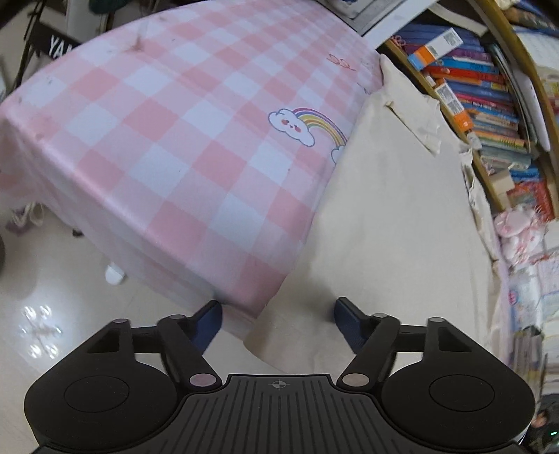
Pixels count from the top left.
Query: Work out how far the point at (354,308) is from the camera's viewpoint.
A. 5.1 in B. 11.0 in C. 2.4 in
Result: A
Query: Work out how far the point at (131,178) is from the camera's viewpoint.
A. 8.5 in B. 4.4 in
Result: B
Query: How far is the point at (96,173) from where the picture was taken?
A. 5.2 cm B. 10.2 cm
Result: B
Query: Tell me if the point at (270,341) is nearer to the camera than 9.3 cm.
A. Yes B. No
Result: B
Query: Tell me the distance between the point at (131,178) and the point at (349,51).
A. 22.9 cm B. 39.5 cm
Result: B
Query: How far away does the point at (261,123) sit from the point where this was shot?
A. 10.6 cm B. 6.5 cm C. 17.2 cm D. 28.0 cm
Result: C
